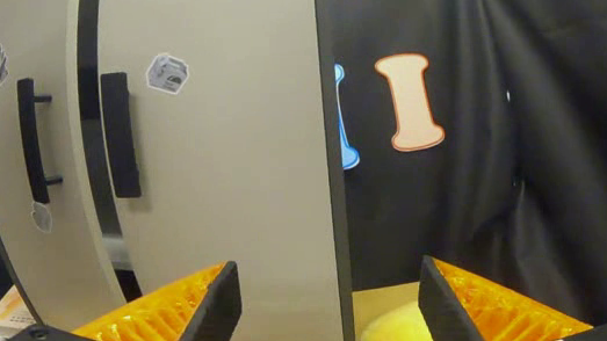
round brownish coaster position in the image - not in view
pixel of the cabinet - (231, 125)
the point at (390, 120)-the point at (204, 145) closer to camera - the point at (204, 145)
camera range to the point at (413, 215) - 102.7 centimetres
